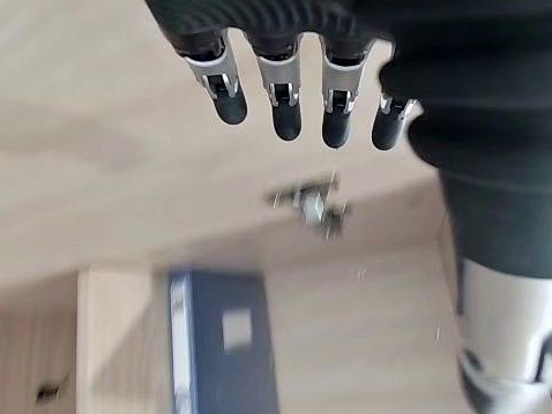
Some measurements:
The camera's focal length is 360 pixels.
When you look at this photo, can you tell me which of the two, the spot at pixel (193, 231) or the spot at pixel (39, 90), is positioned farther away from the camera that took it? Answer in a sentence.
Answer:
The spot at pixel (193, 231), it's more distant.
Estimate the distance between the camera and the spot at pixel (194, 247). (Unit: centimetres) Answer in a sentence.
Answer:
I'd say 37.1 centimeters.
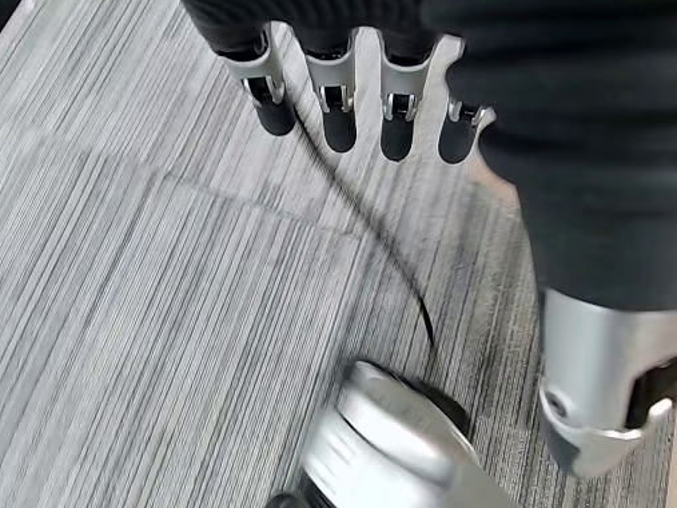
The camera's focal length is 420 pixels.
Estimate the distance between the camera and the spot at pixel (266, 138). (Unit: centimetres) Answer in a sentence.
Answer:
I'd say 65.9 centimeters.
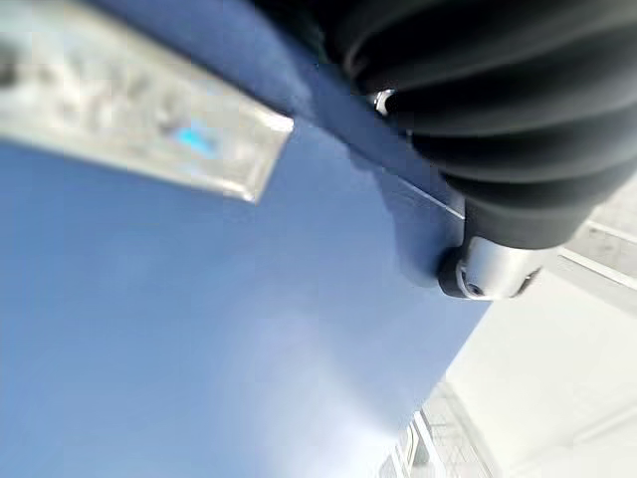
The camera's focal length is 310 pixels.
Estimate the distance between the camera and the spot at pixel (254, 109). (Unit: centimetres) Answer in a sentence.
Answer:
I'd say 6.2 centimeters.
